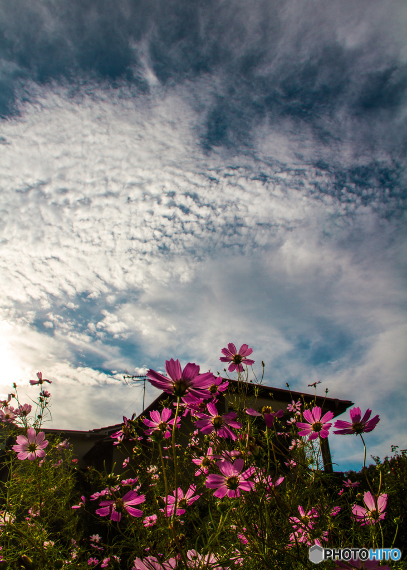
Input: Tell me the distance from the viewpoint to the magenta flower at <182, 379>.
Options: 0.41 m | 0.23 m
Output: 0.41 m
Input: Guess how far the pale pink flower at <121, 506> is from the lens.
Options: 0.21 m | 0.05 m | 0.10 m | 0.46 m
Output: 0.46 m
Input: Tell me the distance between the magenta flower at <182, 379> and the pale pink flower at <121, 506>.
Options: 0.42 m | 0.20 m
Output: 0.20 m
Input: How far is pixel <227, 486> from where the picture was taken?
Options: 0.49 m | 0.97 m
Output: 0.49 m
